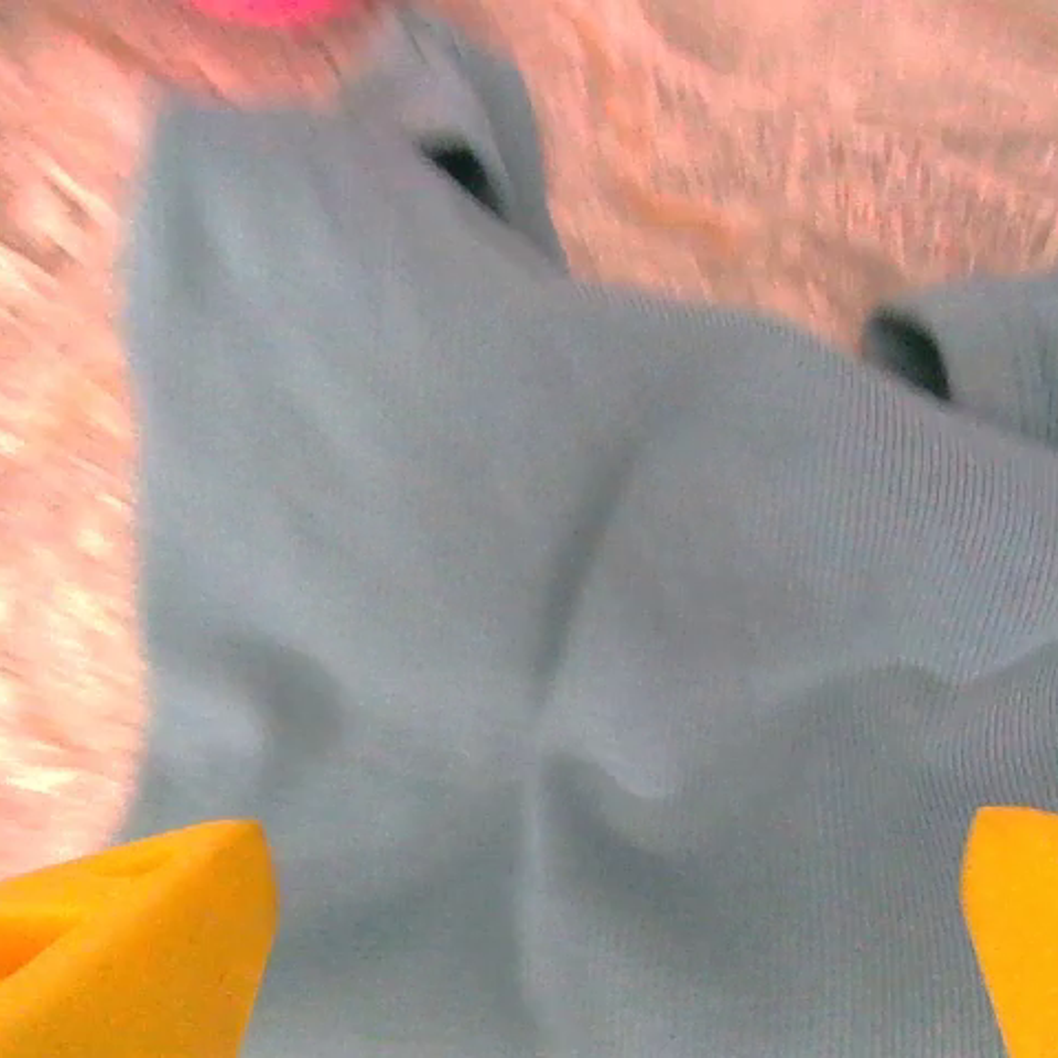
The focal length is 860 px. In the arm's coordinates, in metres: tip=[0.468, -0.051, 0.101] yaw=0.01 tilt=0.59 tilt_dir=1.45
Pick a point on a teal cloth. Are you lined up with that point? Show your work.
Teal cloth: pixel (882, 605)
Going straight down, the gripper lands at: (588, 779)
Error right in the image ≈ 0.052 m
Error up in the image ≈ 0.029 m
Image right, in the arm's axes = (cos(yaw), sin(yaw)) = (cos(0.01), sin(0.01)) = (1.000, 0.010)
Image up, in the arm's axes = (-sin(yaw), cos(yaw)) = (-0.010, 1.000)
Move = error right × image right + error up × image up = 0.052 × (1.000, 0.010) + 0.029 × (-0.010, 1.000) = (0.052, 0.030) m
Goal = tip + move = (0.468, -0.051) + (0.052, 0.030) = (0.520, -0.021) m
Length of the move = √(0.052² + 0.030²) = 0.060 m
Lined up (within 0.02 m)? 0.060 ≥ 0.02, so no
